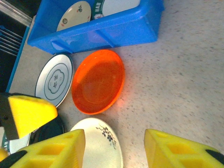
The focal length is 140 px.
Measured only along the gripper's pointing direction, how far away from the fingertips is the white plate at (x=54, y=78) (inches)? Approx. 12.6 inches.
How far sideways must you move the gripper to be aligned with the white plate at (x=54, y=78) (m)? 0.183 metres to the left to line up with the white plate at (x=54, y=78).
